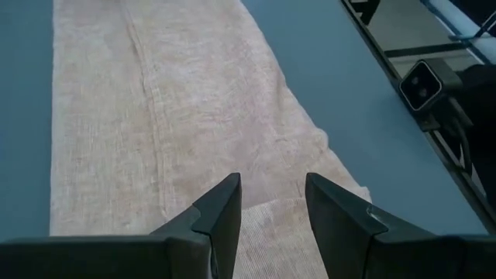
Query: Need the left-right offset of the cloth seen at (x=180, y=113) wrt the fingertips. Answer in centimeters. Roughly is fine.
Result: Left: 9 cm.
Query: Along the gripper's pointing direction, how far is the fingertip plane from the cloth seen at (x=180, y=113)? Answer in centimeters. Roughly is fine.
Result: 18 cm.
